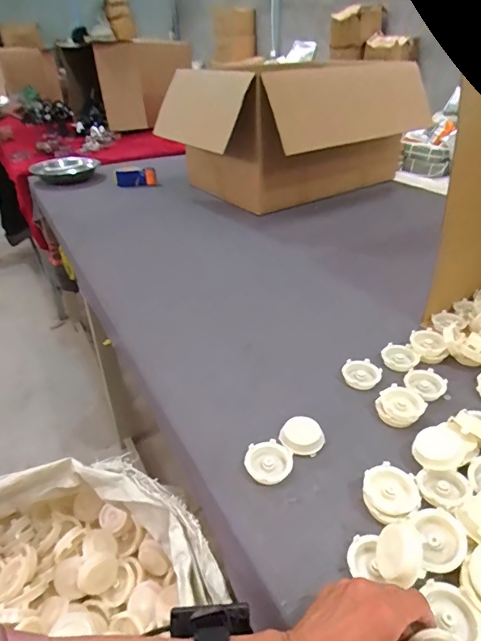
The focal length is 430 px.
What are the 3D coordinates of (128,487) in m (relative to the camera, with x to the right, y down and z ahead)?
(-0.158, 0.235, 0.604)

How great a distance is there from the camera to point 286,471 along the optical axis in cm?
53.0

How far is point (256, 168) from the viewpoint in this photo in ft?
4.05

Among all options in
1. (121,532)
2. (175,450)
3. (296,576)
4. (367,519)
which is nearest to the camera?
(296,576)

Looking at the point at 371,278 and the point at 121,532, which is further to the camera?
the point at 371,278

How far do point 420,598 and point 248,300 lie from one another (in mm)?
1058

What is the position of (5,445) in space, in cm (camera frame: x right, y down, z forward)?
(-89.5, 47.5, 163.1)

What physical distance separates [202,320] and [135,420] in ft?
1.61

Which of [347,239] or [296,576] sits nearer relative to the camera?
[296,576]

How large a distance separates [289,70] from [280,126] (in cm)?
14.2

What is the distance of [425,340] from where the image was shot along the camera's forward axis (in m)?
0.73

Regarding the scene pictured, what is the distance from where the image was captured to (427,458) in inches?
20.69

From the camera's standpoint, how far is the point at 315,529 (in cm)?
47.4

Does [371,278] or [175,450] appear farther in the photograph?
[175,450]

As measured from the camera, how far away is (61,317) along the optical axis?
214.6cm

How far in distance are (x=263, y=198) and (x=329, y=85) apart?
1.153 feet

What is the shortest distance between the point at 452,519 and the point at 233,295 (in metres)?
0.99

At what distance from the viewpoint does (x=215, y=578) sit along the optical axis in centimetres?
50.8

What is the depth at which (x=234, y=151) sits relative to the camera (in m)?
1.20

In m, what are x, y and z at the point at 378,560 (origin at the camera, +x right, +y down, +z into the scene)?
(0.137, 0.239, 0.427)

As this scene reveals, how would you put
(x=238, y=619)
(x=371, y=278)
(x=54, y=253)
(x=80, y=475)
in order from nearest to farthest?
(x=238, y=619), (x=80, y=475), (x=371, y=278), (x=54, y=253)

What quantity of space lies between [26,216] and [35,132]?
86.5 cm

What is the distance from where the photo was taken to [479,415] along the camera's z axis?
0.59 metres
